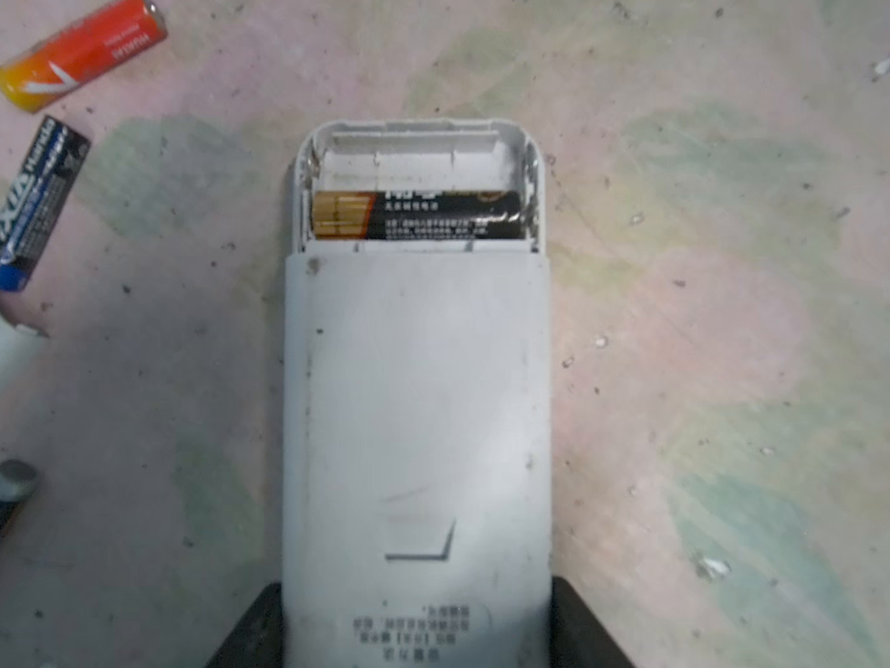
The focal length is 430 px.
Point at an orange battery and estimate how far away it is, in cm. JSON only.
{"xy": [125, 26], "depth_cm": 10.9}
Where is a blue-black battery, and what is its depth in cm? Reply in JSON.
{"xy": [18, 236], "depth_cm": 10.8}
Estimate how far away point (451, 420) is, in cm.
8.2
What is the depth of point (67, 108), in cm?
11.9
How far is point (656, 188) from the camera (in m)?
0.101
